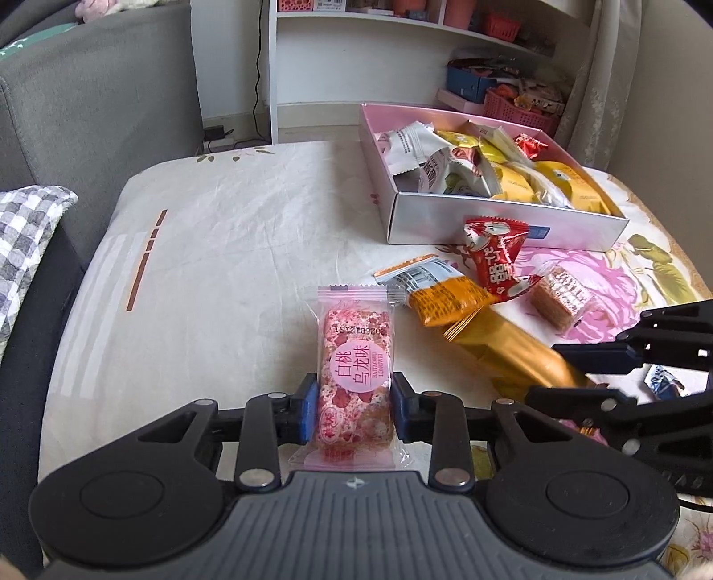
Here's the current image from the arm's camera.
pixel (137, 436) depth ... 6.7 centimetres.
pixel (183, 180) camera distance ... 28.4 centimetres.
true distance pixel (135, 242) to pixel (183, 180) ... 9.1 centimetres.
